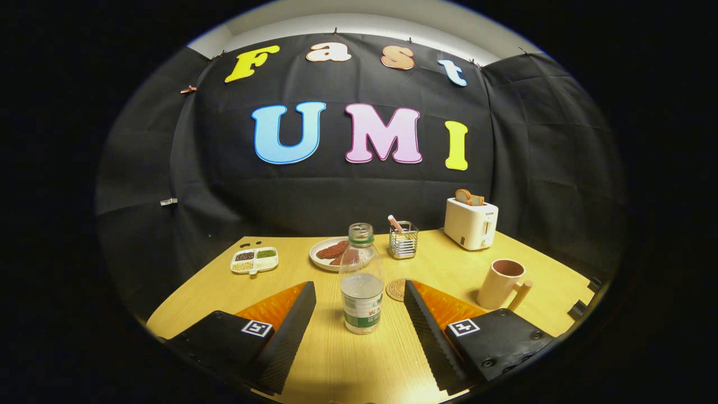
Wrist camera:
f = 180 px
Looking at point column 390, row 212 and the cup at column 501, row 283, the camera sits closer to the cup at column 501, row 283.
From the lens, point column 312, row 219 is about 73.4 centimetres away.
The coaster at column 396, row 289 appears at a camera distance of 36.8 centimetres.
